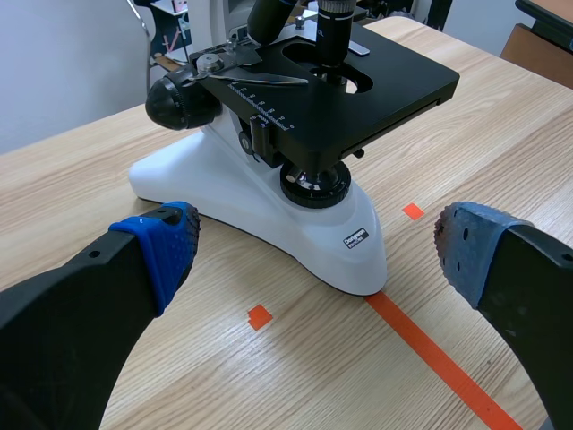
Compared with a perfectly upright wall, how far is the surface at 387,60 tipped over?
87°
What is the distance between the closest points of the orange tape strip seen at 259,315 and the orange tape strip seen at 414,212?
19.7 cm
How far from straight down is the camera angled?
39°
